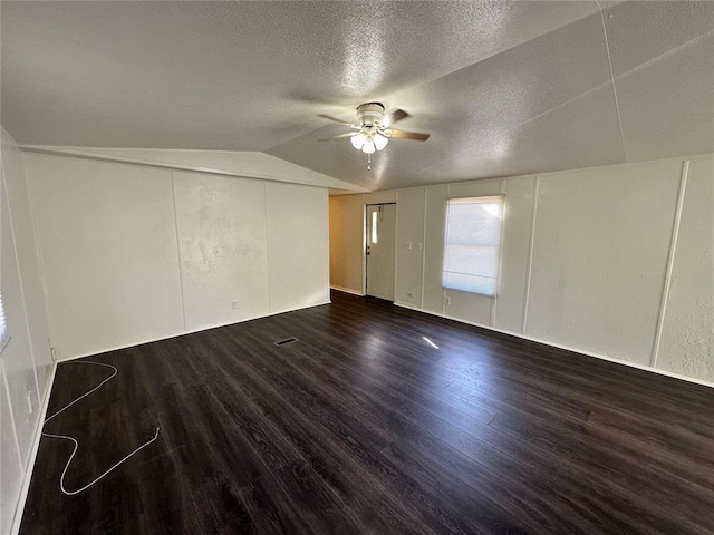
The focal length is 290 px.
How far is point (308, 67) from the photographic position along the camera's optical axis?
1837 millimetres

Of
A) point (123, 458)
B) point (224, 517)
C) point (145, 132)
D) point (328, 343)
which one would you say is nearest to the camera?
point (224, 517)

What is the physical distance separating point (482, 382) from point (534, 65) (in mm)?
2614

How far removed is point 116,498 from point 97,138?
3.07 meters

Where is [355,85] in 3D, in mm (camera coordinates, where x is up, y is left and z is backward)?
(1300, 12, -2094)

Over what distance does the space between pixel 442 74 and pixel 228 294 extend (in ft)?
12.9

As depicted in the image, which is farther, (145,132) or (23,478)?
(145,132)

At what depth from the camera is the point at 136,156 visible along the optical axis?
340 centimetres

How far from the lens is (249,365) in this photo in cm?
323

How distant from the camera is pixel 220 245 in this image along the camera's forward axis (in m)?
4.30

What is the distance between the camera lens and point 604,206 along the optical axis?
330cm

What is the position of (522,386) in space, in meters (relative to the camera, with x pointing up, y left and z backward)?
(-1.14, -1.59, -2.82)

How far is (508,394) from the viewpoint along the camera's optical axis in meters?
2.68

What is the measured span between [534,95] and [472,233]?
2459 millimetres

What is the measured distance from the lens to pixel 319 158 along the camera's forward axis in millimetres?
4246

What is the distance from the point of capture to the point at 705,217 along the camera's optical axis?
2.76 m

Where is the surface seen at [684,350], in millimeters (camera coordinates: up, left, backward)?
(-831, -3273, -2936)

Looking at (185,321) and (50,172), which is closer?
(50,172)

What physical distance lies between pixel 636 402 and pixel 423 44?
3346 mm

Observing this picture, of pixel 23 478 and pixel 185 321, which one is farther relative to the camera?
pixel 185 321

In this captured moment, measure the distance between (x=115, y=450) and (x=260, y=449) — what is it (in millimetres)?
977

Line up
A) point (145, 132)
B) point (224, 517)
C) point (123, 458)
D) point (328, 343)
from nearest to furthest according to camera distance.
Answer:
point (224, 517)
point (123, 458)
point (145, 132)
point (328, 343)

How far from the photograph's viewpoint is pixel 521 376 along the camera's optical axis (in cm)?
301
